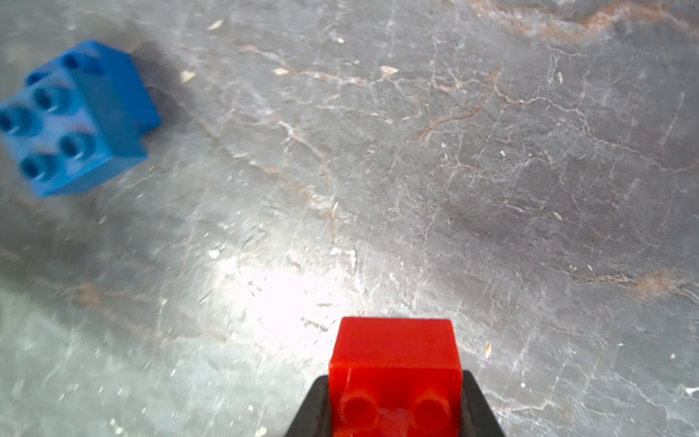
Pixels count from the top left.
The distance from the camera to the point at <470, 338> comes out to sixteen centimetres.
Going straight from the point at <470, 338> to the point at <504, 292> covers three centimetres.
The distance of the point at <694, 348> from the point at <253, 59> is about twenty-four centimetres.
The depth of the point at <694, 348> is fourteen centimetres.
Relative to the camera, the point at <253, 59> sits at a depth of fifteen centimetres.
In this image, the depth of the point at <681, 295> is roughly fourteen centimetres.
